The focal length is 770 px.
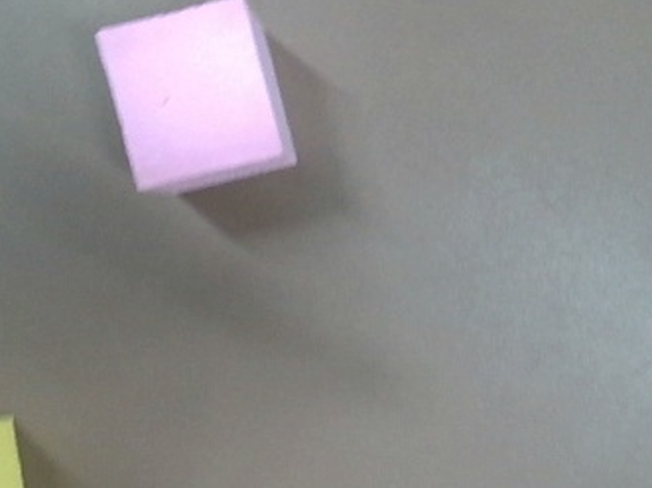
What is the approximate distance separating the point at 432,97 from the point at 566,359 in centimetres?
13.8

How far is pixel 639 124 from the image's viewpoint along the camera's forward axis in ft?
1.15

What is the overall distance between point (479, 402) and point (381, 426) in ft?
0.16

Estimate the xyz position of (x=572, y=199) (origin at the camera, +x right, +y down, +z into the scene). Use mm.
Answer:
(115, -20, 353)

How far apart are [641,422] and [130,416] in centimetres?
24.7

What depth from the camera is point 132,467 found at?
37.0 cm

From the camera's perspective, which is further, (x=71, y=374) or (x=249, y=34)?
(x=71, y=374)

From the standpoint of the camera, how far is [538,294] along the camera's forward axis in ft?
1.17

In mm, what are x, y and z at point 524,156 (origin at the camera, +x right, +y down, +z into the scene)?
(92, -40, 354)

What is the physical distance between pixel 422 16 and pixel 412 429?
0.634 ft

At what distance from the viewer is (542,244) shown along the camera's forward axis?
35.4cm

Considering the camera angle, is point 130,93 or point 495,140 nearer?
point 130,93

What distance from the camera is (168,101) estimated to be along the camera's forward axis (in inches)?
11.93

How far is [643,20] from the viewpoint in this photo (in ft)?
1.15

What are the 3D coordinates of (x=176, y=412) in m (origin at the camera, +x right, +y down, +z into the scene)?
(-0.072, 0.082, 0.368)

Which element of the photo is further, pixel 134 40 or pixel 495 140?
pixel 495 140

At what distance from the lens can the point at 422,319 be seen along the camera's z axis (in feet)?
1.18

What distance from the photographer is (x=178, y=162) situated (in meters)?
0.30

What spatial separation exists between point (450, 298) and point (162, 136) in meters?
0.15

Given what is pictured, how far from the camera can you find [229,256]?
1.193ft

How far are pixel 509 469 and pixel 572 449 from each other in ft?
0.10
